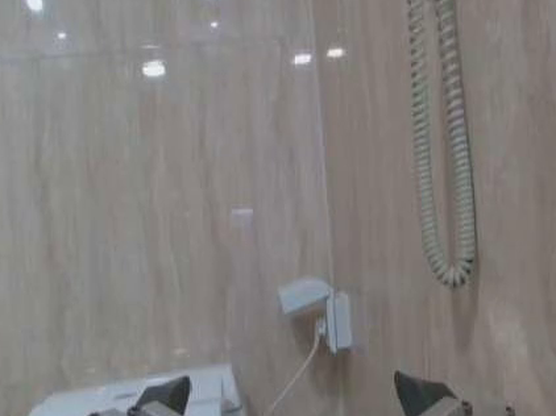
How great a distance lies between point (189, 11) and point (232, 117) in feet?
0.77

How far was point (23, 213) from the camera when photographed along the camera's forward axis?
3.432 ft

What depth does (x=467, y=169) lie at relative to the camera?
16.70 inches

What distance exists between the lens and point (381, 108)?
2.449 ft

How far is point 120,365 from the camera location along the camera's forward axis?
1023 millimetres

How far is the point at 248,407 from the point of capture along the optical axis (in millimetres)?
1020

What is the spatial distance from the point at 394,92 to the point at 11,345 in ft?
3.17

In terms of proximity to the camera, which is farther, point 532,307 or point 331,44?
point 331,44

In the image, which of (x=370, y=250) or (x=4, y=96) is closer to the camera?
(x=370, y=250)

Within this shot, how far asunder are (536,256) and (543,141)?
0.243 feet

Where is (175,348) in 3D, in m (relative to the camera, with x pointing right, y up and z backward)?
(-0.251, -0.260, -1.034)

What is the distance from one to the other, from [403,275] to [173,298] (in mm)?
594

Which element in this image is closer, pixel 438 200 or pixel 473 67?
pixel 473 67

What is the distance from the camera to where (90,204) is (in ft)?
3.48

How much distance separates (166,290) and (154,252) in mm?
77

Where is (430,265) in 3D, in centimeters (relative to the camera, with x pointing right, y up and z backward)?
(20.5, -5.8, -57.2)

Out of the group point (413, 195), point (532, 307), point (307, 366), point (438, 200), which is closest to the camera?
point (532, 307)

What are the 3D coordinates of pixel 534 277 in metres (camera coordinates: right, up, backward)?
(0.229, -0.046, -0.375)

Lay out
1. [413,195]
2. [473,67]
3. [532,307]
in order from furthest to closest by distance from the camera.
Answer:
[413,195] > [473,67] > [532,307]

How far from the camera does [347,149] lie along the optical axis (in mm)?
989

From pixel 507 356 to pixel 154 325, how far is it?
2.715ft

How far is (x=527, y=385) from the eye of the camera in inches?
15.26

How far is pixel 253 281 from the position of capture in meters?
1.06
